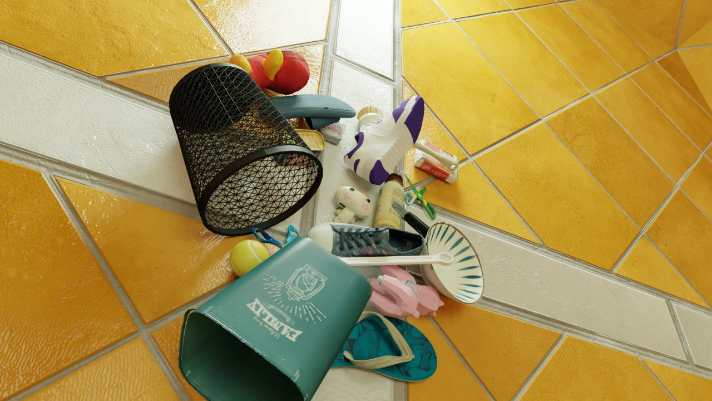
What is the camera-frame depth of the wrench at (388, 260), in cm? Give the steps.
Edge pixels: (341, 260), (453, 258)
Physical size across the line of sight: about 20.5 cm
Apparent size = sqrt((453 - 341)^2 + (260 - 258)^2) = 112 px
Focal length: about 510 px
Depth = focal length * physical size / apparent size = 510 * 20.5 / 112 = 93.3 cm
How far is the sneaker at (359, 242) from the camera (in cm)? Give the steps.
Edge pixels: (310, 238), (422, 238)
Physical size across the line of sight: about 21.6 cm
Apparent size = 422 - 310 = 112 px
Depth = focal length * physical size / apparent size = 510 * 21.6 / 112 = 98.4 cm
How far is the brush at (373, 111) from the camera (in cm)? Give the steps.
Edge pixels: (358, 111), (458, 160)
Physical size across the line of sight: about 26.5 cm
Apparent size = sqrt((458 - 358)^2 + (160 - 111)^2) = 111 px
Depth = focal length * physical size / apparent size = 510 * 26.5 / 111 = 121.8 cm
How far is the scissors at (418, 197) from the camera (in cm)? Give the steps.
Edge pixels: (404, 174), (435, 219)
Physical size across the line of sight: about 12.4 cm
Apparent size = sqrt((435 - 404)^2 + (219 - 174)^2) = 55 px
Depth = focal length * physical size / apparent size = 510 * 12.4 / 55 = 115.0 cm
